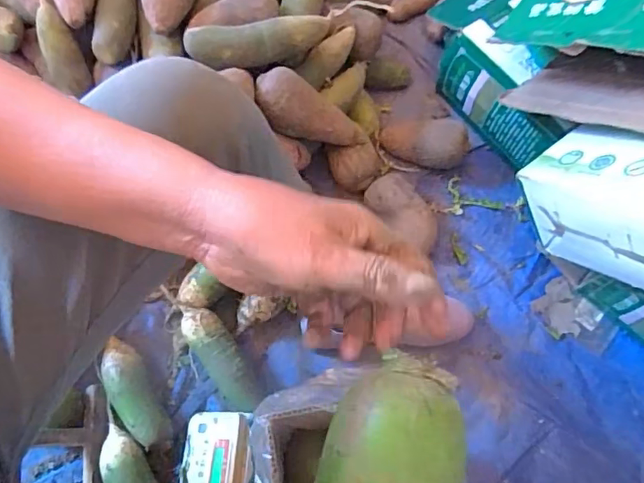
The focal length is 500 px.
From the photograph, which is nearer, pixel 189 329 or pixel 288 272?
pixel 288 272

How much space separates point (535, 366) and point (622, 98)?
1.179ft

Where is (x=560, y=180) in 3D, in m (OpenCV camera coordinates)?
(0.278, -0.069, 0.613)

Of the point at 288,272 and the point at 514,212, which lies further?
the point at 514,212

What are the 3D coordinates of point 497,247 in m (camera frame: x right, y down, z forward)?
(0.268, 0.013, 0.789)

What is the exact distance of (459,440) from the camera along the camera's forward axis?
0.219 m

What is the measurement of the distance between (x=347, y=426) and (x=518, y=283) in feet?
2.018

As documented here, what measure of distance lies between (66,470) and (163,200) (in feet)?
1.825

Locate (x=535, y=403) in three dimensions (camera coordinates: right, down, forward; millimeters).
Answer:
(293, 226, 692)

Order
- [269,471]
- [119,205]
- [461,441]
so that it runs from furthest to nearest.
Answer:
[269,471] → [119,205] → [461,441]

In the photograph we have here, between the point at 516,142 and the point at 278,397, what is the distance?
0.604 meters

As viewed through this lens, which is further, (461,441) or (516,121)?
(516,121)

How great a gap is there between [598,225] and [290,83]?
1.380ft

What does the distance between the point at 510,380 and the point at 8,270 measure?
0.633m

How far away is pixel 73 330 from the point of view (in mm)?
364

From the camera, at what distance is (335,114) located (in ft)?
2.459

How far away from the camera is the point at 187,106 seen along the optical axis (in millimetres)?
373

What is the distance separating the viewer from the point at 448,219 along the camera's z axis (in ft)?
2.633

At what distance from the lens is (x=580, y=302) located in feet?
2.491

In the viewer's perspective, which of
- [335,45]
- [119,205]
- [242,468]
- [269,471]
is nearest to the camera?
[119,205]

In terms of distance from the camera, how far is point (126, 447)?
60.2cm

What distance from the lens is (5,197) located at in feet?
0.932

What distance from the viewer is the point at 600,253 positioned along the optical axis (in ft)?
2.006
